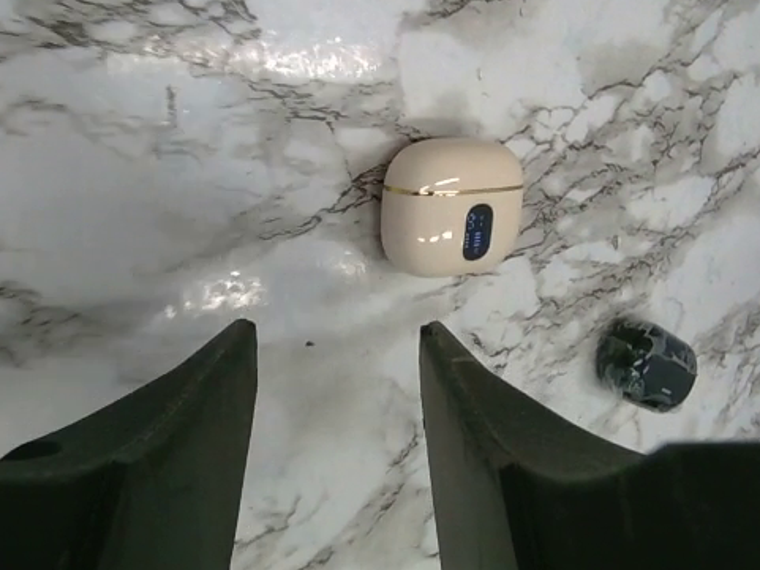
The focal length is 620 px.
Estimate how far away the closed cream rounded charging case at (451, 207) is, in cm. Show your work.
Real span ≈ 4.4 cm
Opposite edges: (451, 138), (451, 275)
Span in pixels = 275 - 138 = 137 px
Distance = focal length × real span / span in pixels = 620 × 4.4 / 137 = 19.9 cm
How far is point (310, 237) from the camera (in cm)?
19.1
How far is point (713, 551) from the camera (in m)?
0.031
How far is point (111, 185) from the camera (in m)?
0.154
